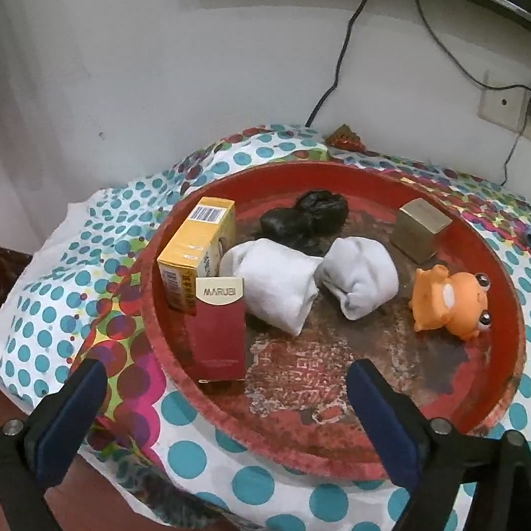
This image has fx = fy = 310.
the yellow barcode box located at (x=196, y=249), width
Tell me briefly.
About 4.1 cm.
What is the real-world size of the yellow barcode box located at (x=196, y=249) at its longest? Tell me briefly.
I'd say 9.5 cm.
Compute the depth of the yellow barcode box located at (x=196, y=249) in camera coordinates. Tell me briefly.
About 21.1 cm.
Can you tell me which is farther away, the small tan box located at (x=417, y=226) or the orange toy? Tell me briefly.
I'd go with the small tan box.
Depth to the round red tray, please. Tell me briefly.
Roughly 17.8 cm from the viewpoint.
